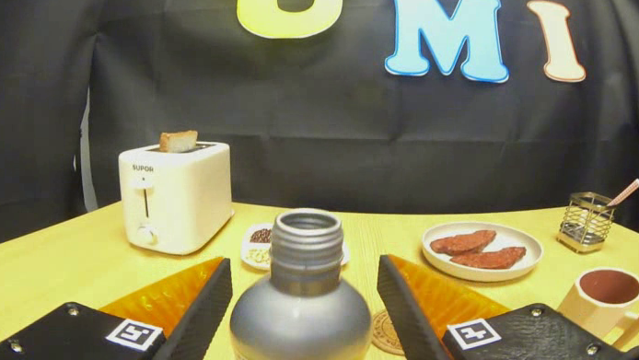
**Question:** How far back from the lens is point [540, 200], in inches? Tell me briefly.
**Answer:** The estimated depth of point [540, 200] from the camera is 26.3 in.

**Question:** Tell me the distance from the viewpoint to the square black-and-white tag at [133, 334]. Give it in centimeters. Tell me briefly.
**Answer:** The camera is separated from the square black-and-white tag at [133, 334] by 6.7 cm.

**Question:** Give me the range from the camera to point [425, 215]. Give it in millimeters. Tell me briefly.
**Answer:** Looking through the camera, point [425, 215] is about 621 mm away.

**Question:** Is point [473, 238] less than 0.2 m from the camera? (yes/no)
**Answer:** No.

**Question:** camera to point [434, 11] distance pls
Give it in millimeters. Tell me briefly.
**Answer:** From the viewpoint of this photo, point [434, 11] is 581 mm away.

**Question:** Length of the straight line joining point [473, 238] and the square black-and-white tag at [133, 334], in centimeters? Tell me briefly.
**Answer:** Straight-line distance, point [473, 238] to the square black-and-white tag at [133, 334]: 47.5 cm.

